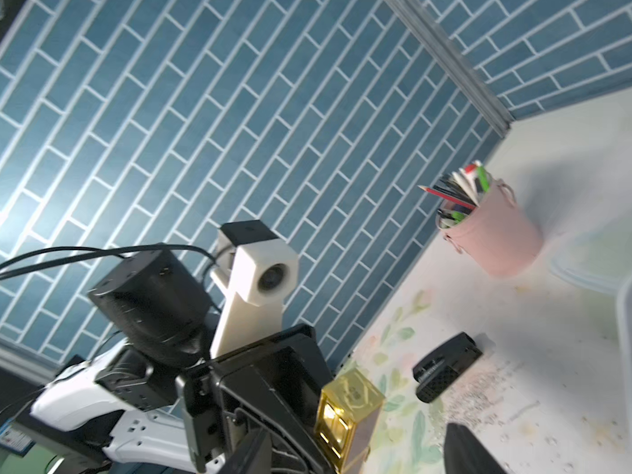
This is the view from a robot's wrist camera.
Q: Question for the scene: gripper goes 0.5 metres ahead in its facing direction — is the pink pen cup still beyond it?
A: Nope
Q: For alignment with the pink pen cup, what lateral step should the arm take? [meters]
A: 0.192 metres to the right
